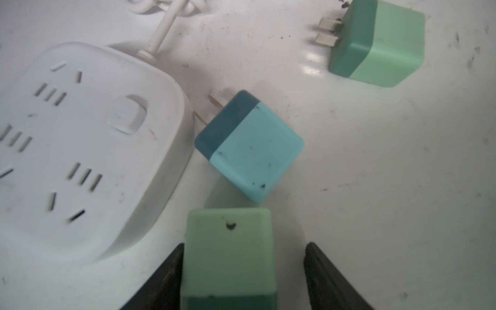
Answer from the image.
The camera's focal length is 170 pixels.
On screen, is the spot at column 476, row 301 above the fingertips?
No.
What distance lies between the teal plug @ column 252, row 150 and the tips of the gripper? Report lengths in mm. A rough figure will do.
52 millimetres.
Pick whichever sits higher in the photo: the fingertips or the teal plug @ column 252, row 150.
The teal plug @ column 252, row 150.
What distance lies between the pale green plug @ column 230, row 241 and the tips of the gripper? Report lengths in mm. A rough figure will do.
22 millimetres.
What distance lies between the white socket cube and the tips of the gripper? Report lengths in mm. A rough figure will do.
95 millimetres.
